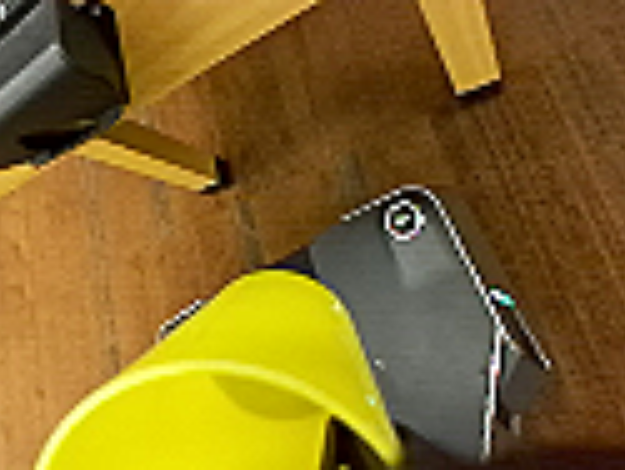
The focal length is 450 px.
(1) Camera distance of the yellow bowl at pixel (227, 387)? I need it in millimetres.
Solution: 153 mm
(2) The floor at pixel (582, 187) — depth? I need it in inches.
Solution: 32.5 in
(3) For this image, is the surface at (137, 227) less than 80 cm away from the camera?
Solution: No
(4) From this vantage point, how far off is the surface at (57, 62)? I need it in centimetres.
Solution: 31.4 cm
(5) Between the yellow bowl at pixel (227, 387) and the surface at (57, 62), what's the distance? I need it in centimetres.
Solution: 28.3 cm
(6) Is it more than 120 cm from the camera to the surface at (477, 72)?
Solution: No
